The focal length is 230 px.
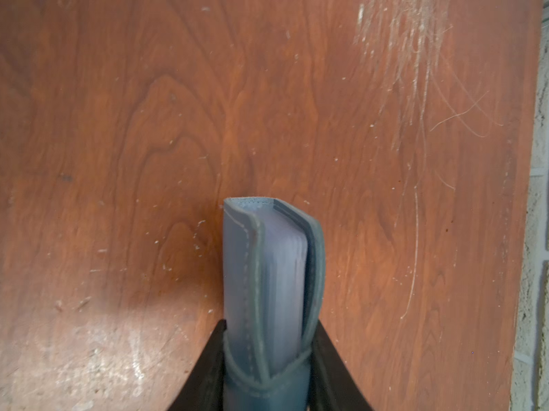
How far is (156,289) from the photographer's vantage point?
12.3 centimetres

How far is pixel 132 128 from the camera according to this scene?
0.115m

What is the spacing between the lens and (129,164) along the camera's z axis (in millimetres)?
115

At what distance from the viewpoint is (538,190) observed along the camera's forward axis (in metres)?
0.359

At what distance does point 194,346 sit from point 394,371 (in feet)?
0.615

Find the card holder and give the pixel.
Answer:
(268,285)

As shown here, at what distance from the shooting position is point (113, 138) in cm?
11.2

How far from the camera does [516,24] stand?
0.309 meters

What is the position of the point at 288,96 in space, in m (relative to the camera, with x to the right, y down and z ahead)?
(0.009, -0.069, 0.156)

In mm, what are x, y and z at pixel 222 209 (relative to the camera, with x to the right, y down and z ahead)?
(-31, 2, 138)

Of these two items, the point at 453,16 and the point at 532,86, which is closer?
the point at 453,16

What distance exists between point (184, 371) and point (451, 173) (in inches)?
11.48

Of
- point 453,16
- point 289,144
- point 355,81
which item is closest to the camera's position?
point 289,144

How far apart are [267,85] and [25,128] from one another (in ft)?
0.403

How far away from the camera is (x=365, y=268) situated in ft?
0.641

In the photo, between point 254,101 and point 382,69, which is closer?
point 254,101

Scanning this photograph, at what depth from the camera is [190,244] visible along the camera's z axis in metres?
0.130

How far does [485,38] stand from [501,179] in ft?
0.527
